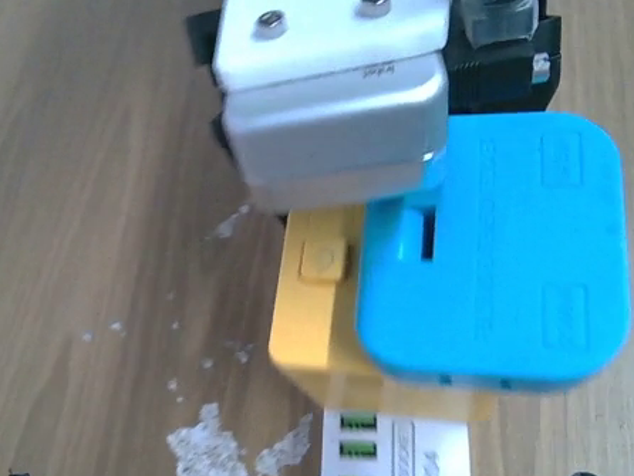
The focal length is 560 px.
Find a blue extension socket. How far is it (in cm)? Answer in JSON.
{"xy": [493, 272], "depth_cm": 11.3}
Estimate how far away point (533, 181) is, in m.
0.12
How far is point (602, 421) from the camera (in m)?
0.20
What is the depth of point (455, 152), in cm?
12.4
